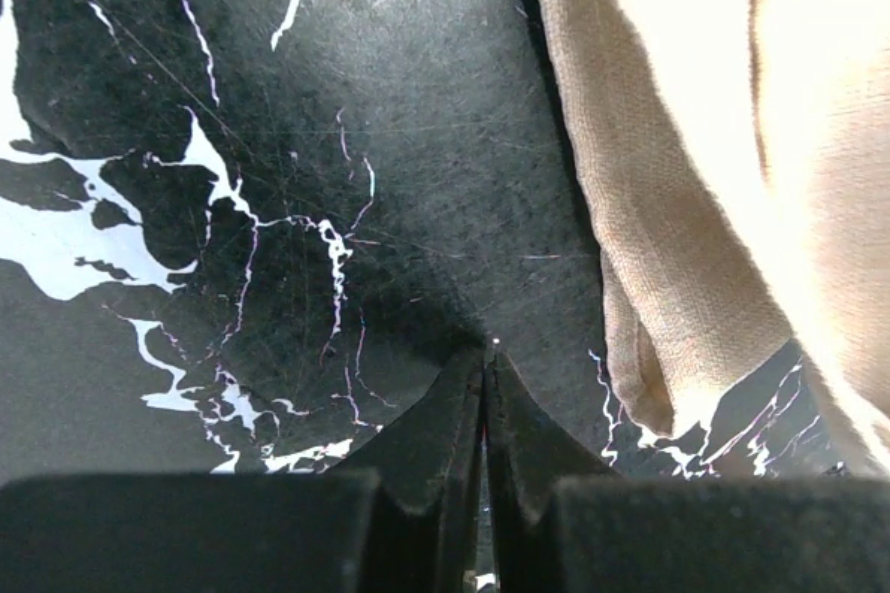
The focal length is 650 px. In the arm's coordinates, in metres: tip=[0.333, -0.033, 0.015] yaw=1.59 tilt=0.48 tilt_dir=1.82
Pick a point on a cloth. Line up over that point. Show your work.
Cloth: pixel (848, 81)
Spot straight below the gripper: (479, 354)
Gap right in the image ~ 0.070 m
Gap up in the image ~ 0.060 m
Image right, in the arm's axes = (cos(yaw), sin(yaw)) = (cos(1.59), sin(1.59)) = (-0.019, 1.000)
Image up, in the arm's axes = (-sin(yaw), cos(yaw)) = (-1.000, -0.019)
Move = gap right * image right + gap up * image up = 0.070 * (-0.019, 1.000) + 0.060 * (-1.000, -0.019) = (-0.061, 0.069) m
New position = tip + move = (0.333, -0.033) + (-0.061, 0.069) = (0.272, 0.036) m
Length of the move = sqrt((-0.061)**2 + 0.069**2) = 0.092 m
Lined up before moving (within 0.02 m)? 0.092 >= 0.02, so no
